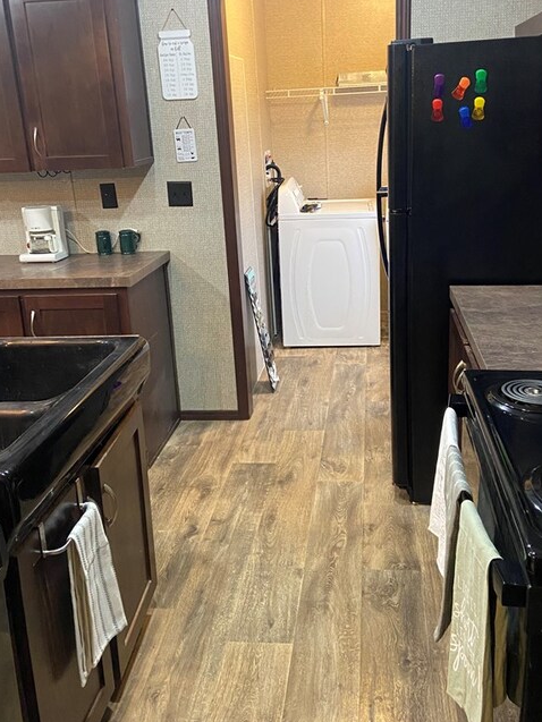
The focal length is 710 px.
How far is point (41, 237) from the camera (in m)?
3.289
